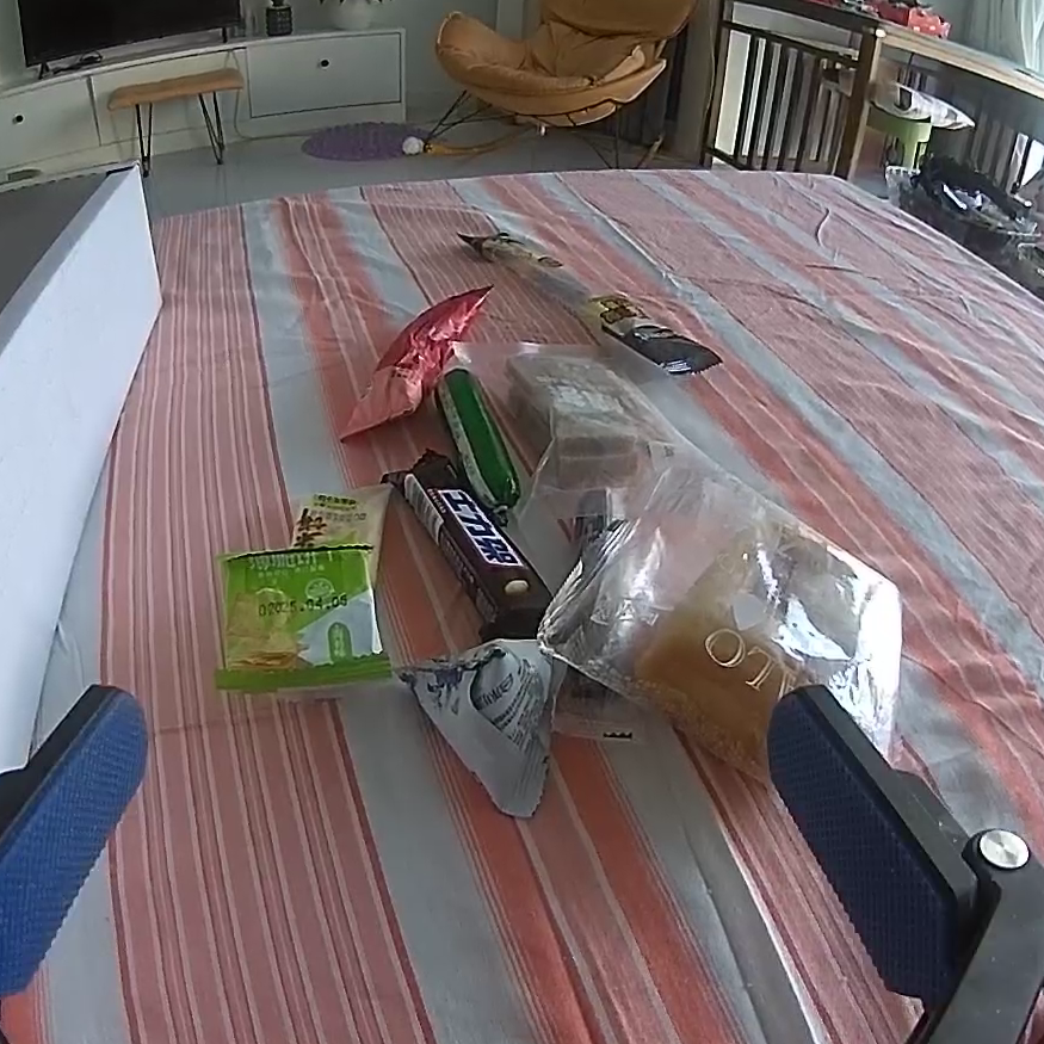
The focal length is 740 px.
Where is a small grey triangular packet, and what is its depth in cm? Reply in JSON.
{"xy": [490, 710], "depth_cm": 19.8}
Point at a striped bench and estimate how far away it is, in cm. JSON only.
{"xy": [859, 400], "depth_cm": 38.7}
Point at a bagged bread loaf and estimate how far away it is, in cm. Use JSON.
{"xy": [742, 626], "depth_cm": 19.3}
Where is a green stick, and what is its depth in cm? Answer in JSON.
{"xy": [477, 436], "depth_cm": 31.6}
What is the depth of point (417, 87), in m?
2.66
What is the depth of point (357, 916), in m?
0.18
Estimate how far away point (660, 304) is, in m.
0.46
